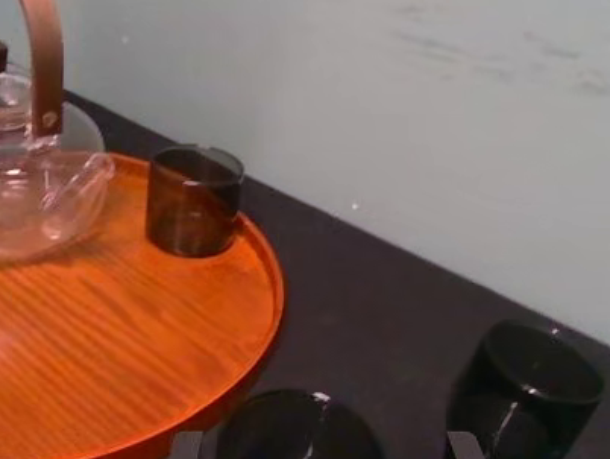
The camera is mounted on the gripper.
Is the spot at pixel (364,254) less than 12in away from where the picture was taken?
No.

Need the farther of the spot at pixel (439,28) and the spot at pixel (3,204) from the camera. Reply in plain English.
In this photo, of the spot at pixel (439,28) and the spot at pixel (3,204), the more distant one is the spot at pixel (439,28).

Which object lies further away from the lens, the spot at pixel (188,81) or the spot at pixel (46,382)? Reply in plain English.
Between the spot at pixel (188,81) and the spot at pixel (46,382), the one lying at greater depth is the spot at pixel (188,81).

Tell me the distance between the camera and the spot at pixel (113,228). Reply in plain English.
The estimated depth of the spot at pixel (113,228) from the camera is 17.3in.

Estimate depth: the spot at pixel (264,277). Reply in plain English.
Looking through the camera, the spot at pixel (264,277) is about 16.7in away.

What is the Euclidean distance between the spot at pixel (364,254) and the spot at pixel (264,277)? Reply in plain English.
A straight line from the spot at pixel (364,254) to the spot at pixel (264,277) would be 4.2in long.

